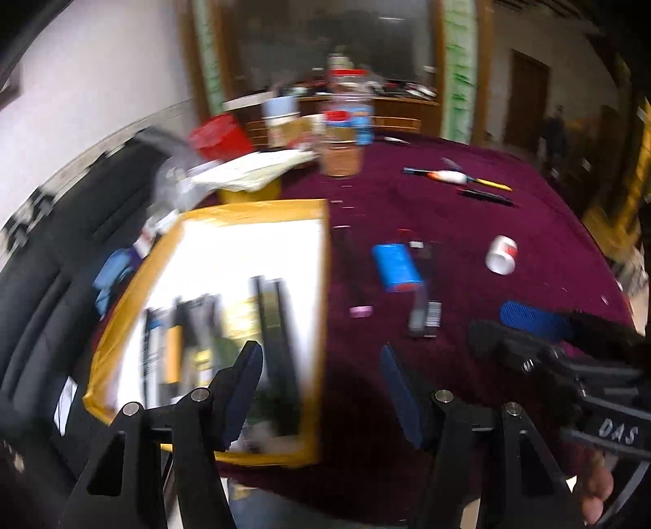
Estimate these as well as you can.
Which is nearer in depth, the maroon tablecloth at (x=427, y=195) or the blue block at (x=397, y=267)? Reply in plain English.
It's the blue block.

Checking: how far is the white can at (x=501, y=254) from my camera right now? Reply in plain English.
It's roughly 0.258 metres from the lens.

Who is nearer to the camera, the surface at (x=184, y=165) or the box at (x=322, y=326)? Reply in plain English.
Should be the box at (x=322, y=326).

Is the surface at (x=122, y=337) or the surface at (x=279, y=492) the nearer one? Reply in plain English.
The surface at (x=279, y=492) is the nearer one.

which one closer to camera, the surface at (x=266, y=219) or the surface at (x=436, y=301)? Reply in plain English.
Closer: the surface at (x=436, y=301)

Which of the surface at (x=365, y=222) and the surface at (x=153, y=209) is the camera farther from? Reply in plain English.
Probably the surface at (x=153, y=209).

